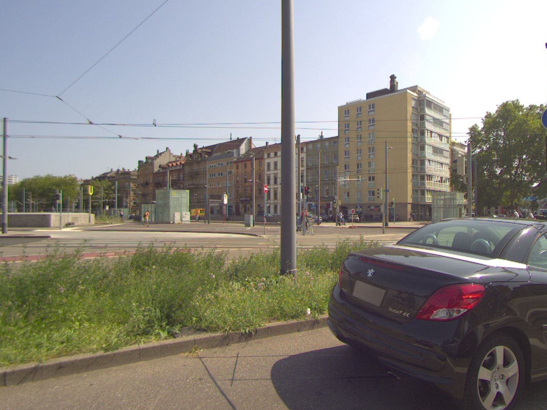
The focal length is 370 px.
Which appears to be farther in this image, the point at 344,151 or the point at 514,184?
the point at 344,151

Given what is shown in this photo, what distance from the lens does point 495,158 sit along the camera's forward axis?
197ft

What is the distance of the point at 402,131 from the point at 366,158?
28.8ft

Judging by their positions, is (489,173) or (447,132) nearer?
(489,173)

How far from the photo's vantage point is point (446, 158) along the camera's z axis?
73.2m

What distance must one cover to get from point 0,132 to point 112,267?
24117 mm

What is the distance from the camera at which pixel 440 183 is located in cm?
7101

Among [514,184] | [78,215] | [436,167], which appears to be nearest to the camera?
[78,215]

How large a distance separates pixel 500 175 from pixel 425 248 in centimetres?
7512

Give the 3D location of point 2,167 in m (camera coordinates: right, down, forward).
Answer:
(-17.19, -2.27, 25.00)

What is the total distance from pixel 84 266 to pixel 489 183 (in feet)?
228

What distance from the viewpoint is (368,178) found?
69576mm

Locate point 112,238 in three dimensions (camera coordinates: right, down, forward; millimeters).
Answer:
(-8003, 1591, 19071)

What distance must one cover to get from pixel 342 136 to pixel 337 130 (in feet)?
5.34

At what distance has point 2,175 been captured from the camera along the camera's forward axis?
2504cm

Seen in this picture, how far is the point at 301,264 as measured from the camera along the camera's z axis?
7.54 m

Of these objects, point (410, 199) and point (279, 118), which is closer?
point (279, 118)

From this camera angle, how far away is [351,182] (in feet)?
237

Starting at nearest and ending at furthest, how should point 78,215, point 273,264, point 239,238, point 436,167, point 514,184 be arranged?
point 273,264
point 239,238
point 78,215
point 514,184
point 436,167

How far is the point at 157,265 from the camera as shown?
6.78 m

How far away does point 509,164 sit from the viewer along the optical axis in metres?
55.7

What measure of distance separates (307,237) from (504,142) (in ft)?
176

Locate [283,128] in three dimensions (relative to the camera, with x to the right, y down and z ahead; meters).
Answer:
(0.19, -1.31, 6.56)
